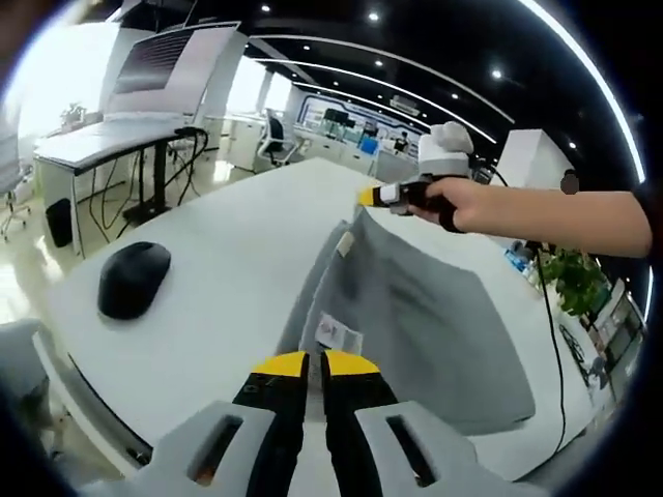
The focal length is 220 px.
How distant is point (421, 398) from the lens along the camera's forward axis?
155 millimetres

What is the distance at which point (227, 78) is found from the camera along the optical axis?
9.322ft

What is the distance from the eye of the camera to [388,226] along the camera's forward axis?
0.511m

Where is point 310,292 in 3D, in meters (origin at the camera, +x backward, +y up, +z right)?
(-0.237, -0.044, -0.015)

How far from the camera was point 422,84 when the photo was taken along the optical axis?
3.284 meters

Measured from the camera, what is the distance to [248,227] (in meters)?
0.311

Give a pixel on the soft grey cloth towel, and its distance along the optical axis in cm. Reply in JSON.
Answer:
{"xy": [413, 321], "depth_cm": 24.4}

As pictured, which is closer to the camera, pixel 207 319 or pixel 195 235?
pixel 207 319

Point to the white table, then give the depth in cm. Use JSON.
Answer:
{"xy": [223, 264], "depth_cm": 23.0}

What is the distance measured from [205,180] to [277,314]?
8.839ft

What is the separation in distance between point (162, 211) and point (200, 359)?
557mm

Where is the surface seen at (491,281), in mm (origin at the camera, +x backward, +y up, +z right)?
(-468, -78, 458)

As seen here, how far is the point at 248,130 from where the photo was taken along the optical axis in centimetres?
271.3

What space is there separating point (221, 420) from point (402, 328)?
0.723 ft

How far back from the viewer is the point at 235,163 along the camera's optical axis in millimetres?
3010

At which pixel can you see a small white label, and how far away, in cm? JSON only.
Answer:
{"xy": [339, 334], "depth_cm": 19.4}

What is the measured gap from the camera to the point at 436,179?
243 millimetres

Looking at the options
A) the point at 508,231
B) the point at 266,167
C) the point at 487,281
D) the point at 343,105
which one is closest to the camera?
the point at 508,231

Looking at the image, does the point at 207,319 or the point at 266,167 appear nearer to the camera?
the point at 207,319

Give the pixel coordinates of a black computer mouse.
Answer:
(135,280)

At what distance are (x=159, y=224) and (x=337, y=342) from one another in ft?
0.907
